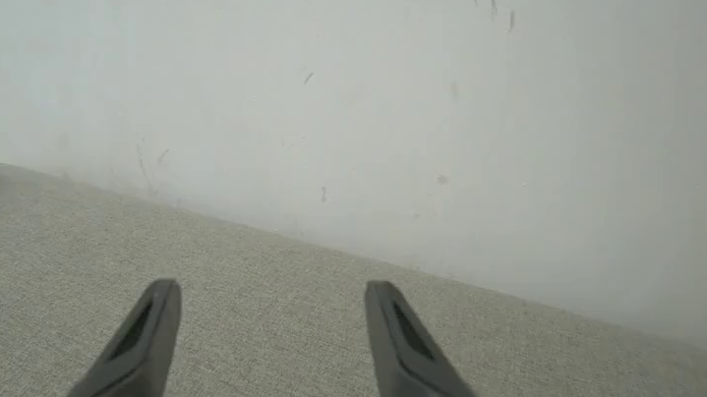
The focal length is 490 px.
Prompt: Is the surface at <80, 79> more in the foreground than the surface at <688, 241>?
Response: No

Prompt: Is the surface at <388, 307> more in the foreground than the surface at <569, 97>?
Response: Yes

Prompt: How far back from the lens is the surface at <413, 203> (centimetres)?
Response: Its depth is about 52.9 cm.

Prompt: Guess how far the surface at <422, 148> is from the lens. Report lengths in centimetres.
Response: 50.2 cm or so.

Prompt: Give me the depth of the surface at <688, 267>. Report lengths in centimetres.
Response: I'd estimate 47.4 cm.

